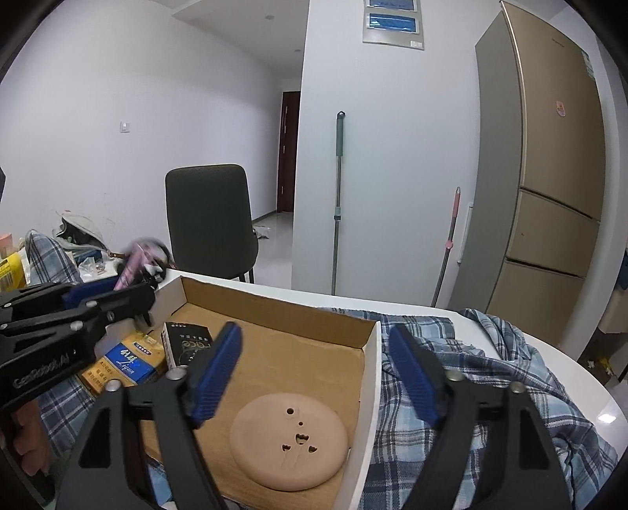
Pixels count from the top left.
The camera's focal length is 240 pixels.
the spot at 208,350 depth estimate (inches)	3.5
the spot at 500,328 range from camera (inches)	9.9
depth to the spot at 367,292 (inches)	54.1
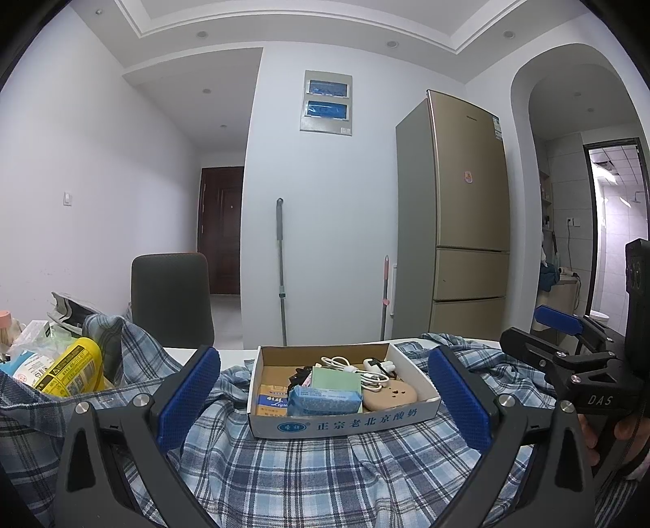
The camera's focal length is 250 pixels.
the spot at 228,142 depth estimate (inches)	129.0
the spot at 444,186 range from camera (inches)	39.7
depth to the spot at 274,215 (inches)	55.4
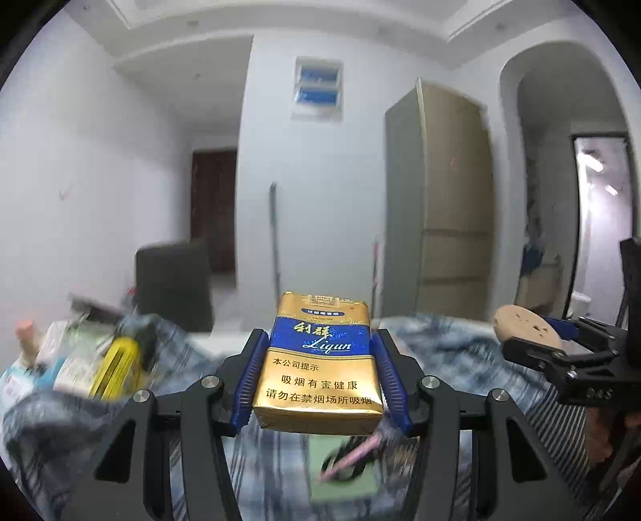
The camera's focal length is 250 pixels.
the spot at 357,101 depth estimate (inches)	54.1
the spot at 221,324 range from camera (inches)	92.0
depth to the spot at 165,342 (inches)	11.7
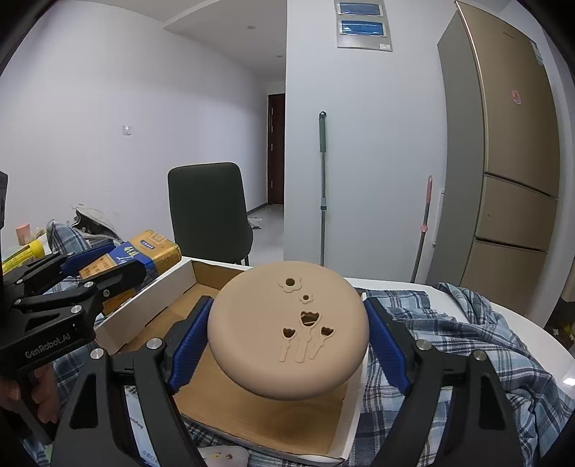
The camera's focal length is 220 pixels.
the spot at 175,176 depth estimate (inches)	33.9
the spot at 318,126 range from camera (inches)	44.6
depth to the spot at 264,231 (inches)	118.0
